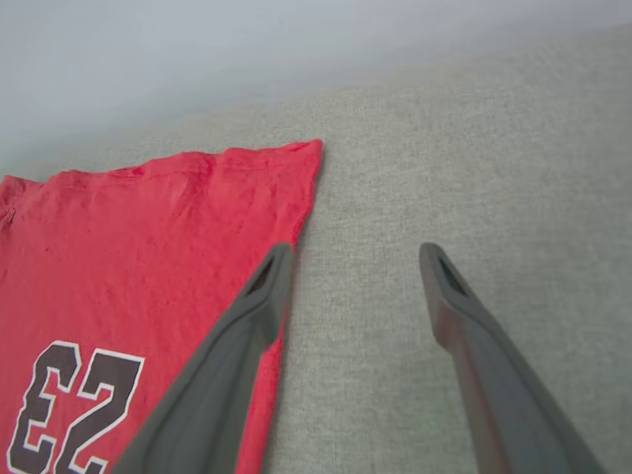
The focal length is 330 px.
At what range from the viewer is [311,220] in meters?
0.216

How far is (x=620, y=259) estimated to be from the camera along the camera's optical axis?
14.8cm

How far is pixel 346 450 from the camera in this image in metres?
0.157

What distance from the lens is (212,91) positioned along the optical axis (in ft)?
1.511

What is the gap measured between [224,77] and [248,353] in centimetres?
44.7

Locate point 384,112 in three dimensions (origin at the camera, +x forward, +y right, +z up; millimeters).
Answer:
(240, 52, 95)

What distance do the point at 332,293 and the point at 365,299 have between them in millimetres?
20

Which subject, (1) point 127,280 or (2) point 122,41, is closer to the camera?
(1) point 127,280

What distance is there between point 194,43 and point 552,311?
1.485ft

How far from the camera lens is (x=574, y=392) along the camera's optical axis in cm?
13.5

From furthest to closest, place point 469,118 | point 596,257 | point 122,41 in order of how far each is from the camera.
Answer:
point 122,41 > point 469,118 > point 596,257

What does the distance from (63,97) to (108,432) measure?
48.6 cm

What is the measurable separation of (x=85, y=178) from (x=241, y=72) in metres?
0.227

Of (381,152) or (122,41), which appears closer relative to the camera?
(381,152)

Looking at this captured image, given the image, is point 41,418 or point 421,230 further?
point 41,418

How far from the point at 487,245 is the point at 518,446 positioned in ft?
0.464

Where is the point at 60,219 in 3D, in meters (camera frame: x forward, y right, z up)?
(0.308, -0.230, 0.016)

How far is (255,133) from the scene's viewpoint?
27.6 centimetres

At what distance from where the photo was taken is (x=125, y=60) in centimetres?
42.4

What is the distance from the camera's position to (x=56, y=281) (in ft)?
0.898

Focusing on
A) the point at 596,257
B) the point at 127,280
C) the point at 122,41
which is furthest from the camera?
the point at 122,41

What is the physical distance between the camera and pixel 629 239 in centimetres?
15.0

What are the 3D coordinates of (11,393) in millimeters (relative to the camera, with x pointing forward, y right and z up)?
(244, -221, -114)
